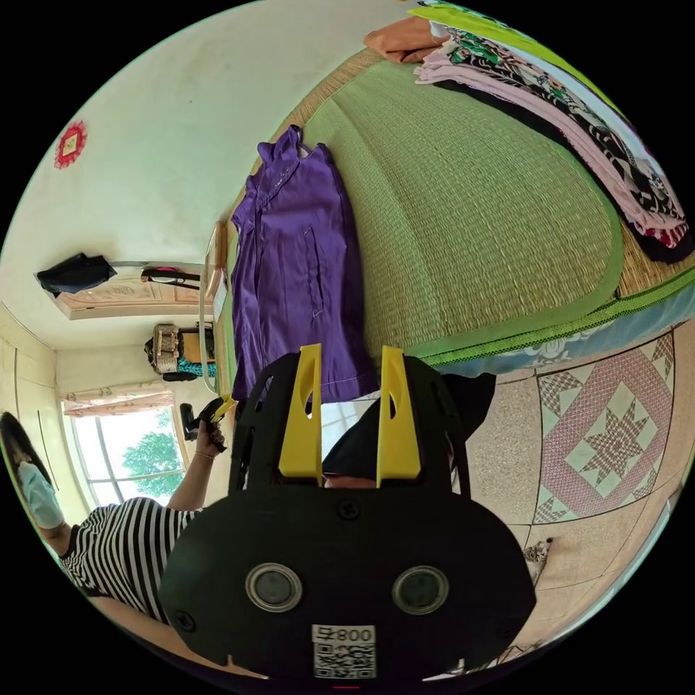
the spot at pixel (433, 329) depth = 8.1 inches
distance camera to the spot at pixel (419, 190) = 7.5 inches
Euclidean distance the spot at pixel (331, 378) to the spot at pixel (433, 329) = 6.0 inches
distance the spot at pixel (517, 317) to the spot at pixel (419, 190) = 7.2 inches
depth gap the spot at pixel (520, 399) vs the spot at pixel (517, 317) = 18.2 inches
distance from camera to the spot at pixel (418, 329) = 8.6 inches
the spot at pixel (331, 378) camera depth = 11.3 inches
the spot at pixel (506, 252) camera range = 5.7 inches
